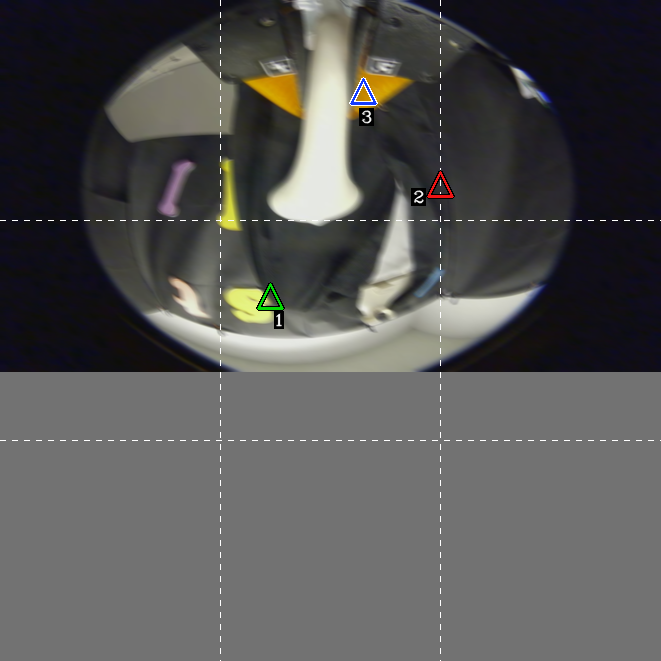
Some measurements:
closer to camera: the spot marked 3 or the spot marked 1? spot marked 3
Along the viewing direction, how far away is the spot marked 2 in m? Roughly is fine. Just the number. 0.26
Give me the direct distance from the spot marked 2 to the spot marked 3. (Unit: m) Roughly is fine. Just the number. 0.27
